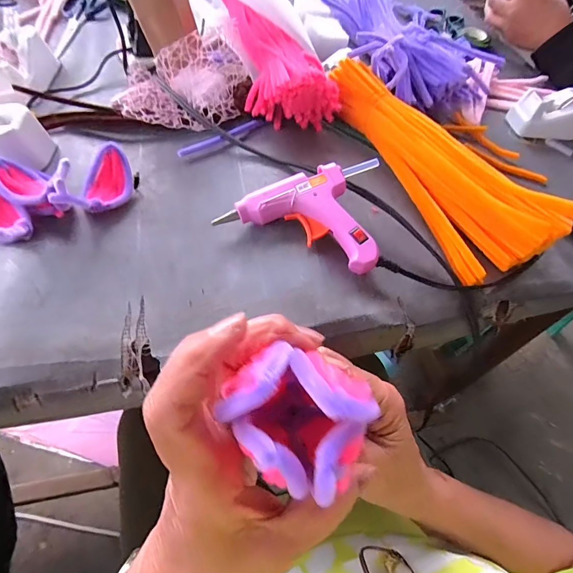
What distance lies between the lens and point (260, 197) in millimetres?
318

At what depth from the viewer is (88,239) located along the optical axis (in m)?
0.325

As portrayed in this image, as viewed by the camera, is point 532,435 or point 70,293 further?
point 532,435

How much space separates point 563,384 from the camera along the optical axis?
3.669 ft

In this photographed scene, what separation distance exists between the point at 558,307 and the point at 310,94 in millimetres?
326

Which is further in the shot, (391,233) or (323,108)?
(323,108)

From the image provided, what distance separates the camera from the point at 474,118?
47.0cm

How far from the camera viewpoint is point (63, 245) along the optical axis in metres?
0.319

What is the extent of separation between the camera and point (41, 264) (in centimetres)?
30.7

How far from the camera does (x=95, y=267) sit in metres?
0.307

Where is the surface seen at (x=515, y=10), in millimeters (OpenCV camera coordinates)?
(361, -434, 573)

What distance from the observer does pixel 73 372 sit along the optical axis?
253mm

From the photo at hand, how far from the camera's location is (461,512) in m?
0.258

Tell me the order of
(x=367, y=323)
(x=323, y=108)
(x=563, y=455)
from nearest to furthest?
(x=367, y=323) → (x=323, y=108) → (x=563, y=455)

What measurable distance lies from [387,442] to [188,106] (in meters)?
0.403

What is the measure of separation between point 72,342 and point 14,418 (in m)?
0.059

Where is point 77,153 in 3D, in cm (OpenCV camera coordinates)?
(-21.5, -13.7, 38.9)

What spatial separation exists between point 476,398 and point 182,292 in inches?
39.28

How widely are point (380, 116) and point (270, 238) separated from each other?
0.193 m

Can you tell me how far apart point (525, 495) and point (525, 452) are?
0.395 feet

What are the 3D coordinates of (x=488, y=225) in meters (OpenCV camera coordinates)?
(0.180, -0.054, 0.313)

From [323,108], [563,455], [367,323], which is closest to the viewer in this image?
[367,323]

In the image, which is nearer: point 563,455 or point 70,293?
point 70,293
